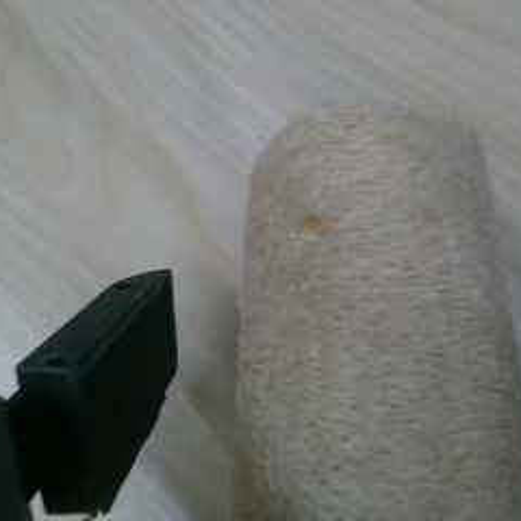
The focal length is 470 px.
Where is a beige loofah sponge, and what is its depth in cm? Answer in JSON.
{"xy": [380, 407], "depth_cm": 6.2}
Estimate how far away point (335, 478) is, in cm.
6.0
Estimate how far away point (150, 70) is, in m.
0.135
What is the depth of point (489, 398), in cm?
6.5
